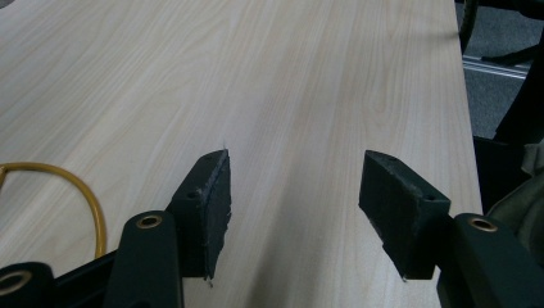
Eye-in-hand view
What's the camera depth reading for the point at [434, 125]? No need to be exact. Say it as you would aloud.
Twenty-two centimetres.
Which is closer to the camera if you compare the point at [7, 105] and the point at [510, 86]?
The point at [7, 105].
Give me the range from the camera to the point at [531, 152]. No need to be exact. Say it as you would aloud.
Thirty-two centimetres.
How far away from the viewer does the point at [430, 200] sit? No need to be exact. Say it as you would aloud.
Seven centimetres.
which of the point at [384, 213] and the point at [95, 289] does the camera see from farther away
The point at [384, 213].
